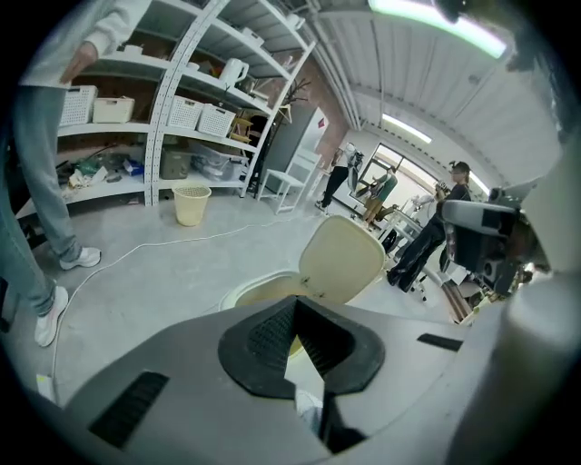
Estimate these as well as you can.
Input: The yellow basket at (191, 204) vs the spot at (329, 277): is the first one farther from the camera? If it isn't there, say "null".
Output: yep
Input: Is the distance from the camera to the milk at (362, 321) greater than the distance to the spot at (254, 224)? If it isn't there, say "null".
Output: null
